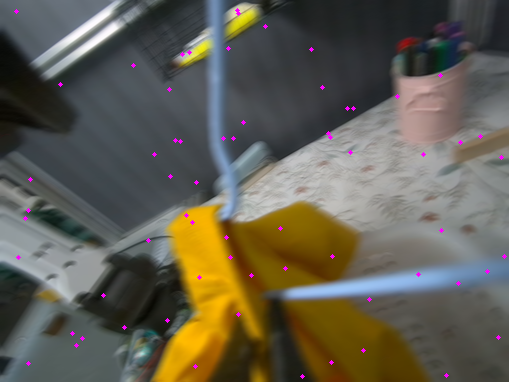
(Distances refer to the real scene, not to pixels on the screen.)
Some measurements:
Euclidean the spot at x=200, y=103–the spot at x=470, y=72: 557 mm
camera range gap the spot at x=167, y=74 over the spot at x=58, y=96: 234 mm
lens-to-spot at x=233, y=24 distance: 279 mm
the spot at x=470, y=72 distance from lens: 400 mm
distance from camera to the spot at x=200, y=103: 478 mm
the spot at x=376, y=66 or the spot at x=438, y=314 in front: the spot at x=438, y=314
